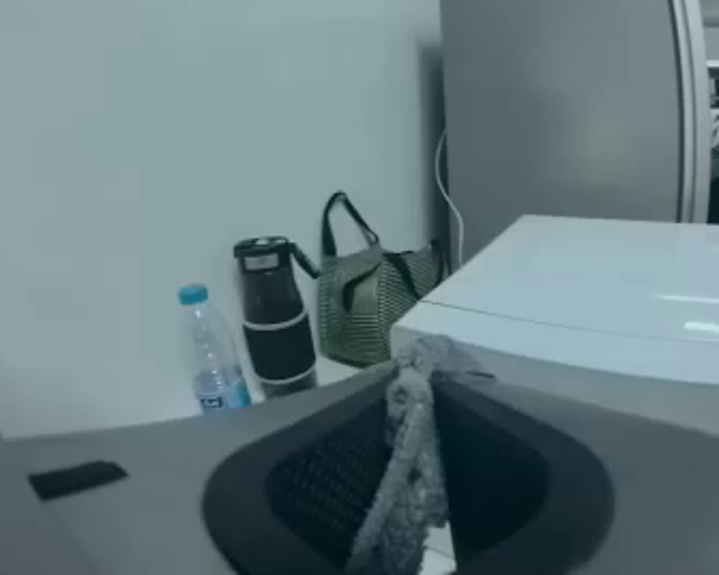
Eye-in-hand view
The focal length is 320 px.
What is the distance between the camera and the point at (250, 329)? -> 40.6 centimeters
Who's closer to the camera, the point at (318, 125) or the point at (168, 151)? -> the point at (168, 151)
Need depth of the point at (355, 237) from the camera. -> 61.1 centimeters
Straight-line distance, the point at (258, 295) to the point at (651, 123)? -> 72.8 centimeters
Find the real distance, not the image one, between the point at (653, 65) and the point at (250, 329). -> 81.1 centimeters
